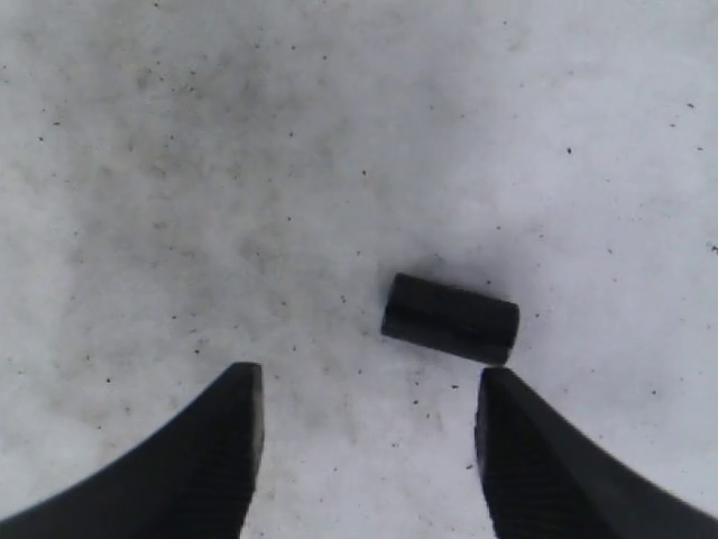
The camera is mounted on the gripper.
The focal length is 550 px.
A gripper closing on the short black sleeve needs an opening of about 0.7 in.
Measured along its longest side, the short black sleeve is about 1.4 in.
